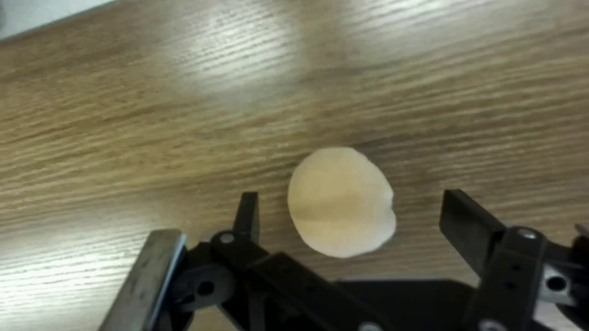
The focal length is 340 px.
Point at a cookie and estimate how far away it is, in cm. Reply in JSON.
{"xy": [341, 202], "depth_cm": 16.5}
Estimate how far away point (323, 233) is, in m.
0.17
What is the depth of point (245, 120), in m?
0.19
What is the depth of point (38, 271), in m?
0.23
